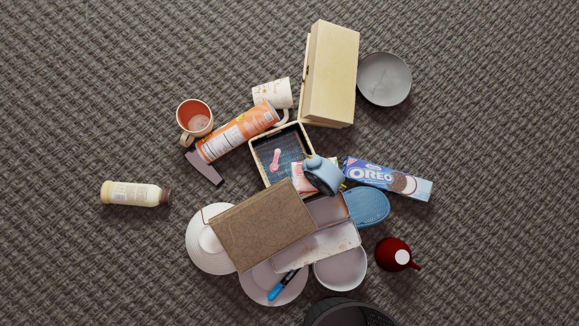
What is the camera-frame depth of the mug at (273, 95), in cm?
107.2
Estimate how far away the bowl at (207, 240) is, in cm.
99.8
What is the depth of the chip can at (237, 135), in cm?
102.8
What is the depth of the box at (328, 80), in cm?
108.2
